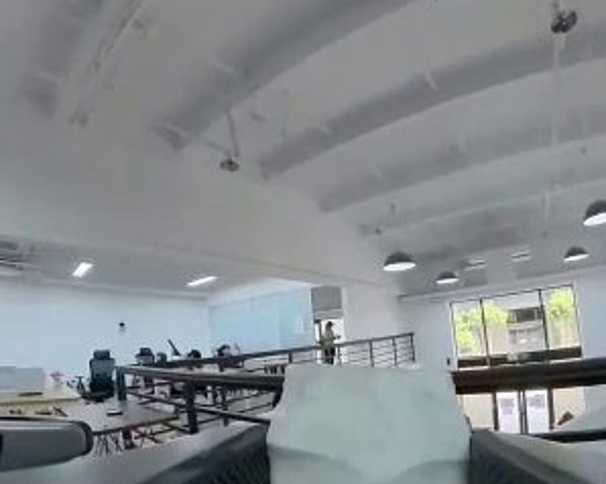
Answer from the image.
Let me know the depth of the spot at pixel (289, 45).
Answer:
It's 274.3 centimeters away.
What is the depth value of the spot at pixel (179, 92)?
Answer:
Approximately 327.2 centimeters.
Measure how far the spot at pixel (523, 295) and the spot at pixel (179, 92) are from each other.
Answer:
That's roughly 764.3 centimeters.
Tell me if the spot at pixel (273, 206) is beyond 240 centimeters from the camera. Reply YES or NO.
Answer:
YES
